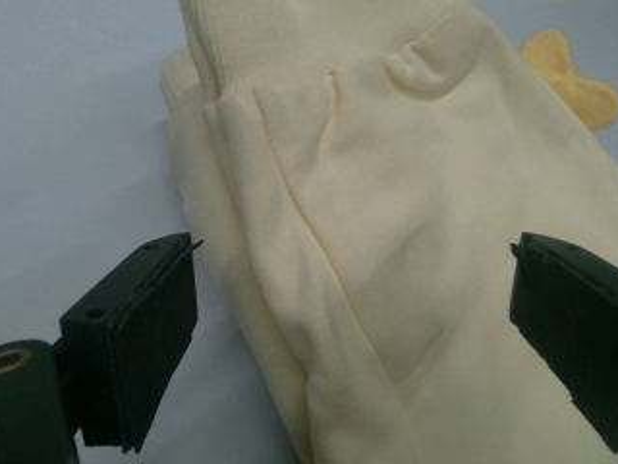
Operator: What's the camera's distance to the surface at [248, 203]? Report lengths in inches.
Robot: 4.2in.
Operator: How far is the surface at [526, 105] from me, looking through this camera? Report lengths in inches.
Robot: 6.0in.
Operator: How much distance separates the camera from the surface at [280, 263]? Report lengths in inches.
Robot: 4.1in.
Operator: Quick one: depth of the surface at [99, 144]? Report lengths in inches.
Robot: 6.4in.
Operator: The surface at [70, 55] vs the surface at [350, 55], which is nearer the lens?
Robot: The surface at [350, 55].
